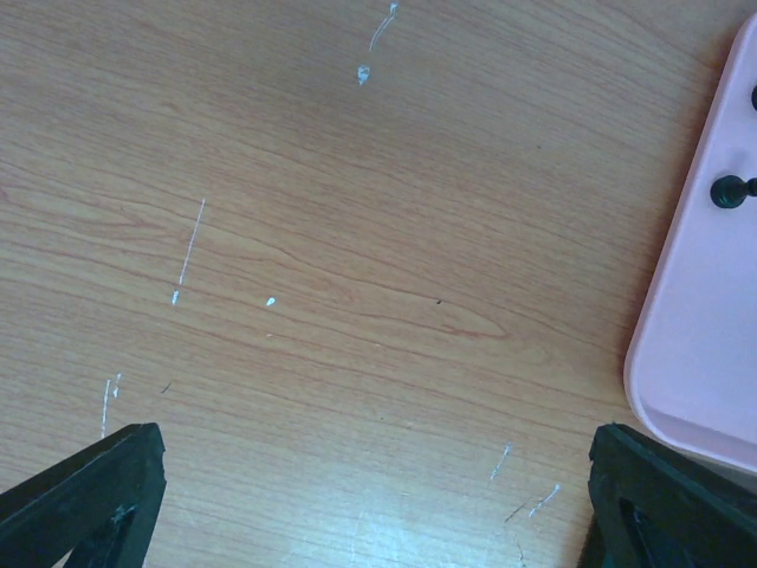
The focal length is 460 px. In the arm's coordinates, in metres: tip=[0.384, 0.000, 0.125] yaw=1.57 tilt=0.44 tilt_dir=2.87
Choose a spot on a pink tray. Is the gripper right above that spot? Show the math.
Pink tray: pixel (692, 354)
Spot straight below the gripper: (344, 362)
Gap right in the picture ~ 0.168 m
Gap up in the picture ~ 0.001 m
Picture right, in the arm's axes = (cos(yaw), sin(yaw)) = (cos(1.57), sin(1.57)) = (0.001, 1.000)
Picture up, in the arm's axes = (-sin(yaw), cos(yaw)) = (-1.000, 0.001)
Move = gap right * picture right + gap up * picture up = 0.168 * (0.001, 1.000) + 0.001 * (-1.000, 0.001) = (-0.001, 0.168) m
Goal = tip + move = (0.384, 0.000) + (-0.001, 0.168) = (0.383, 0.168) m
Length of the move = sqrt((-0.001)**2 + 0.168**2) = 0.168 m
Lined up (within 0.02 m)? 0.168 >= 0.02, so no
